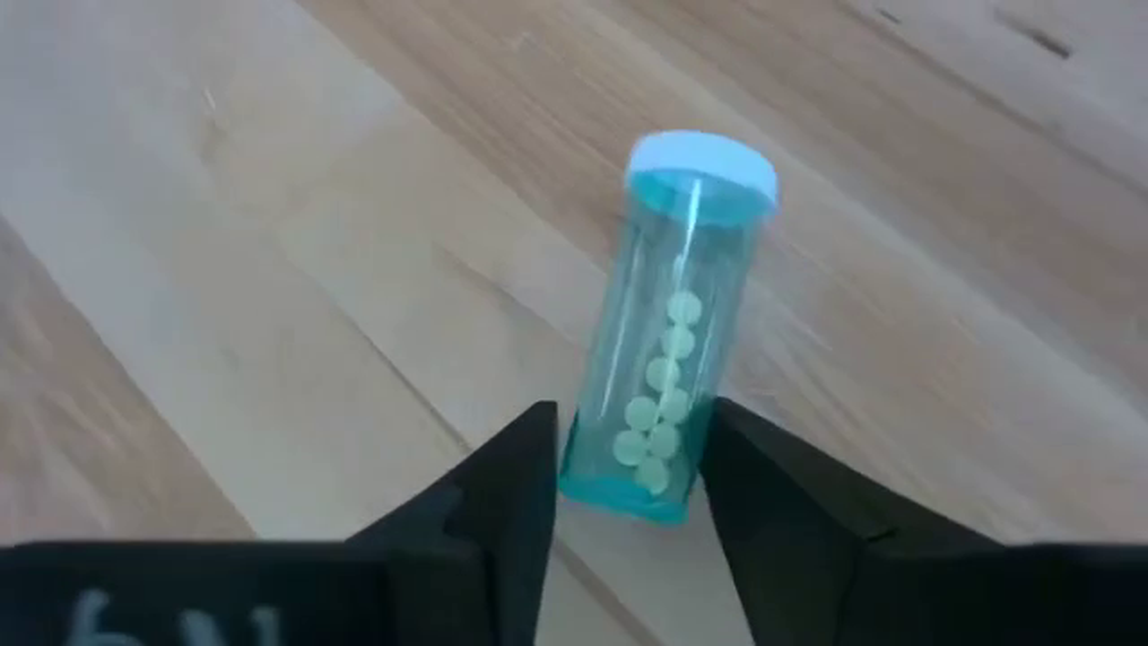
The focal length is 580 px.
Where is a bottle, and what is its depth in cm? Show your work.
Pixel: (700, 178)
Opposite edges: (621, 510), (715, 134)
Span in pixels = √((715 - 621)² + (510 - 134)²) = 388 px
True span ≈ 6.9 cm
Distance from the camera = focal length × true span / span in pixels = 580 × 6.9 / 388 = 10.3 cm
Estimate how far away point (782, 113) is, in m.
0.12
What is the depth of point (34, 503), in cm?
11.8
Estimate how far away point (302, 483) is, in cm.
11.4
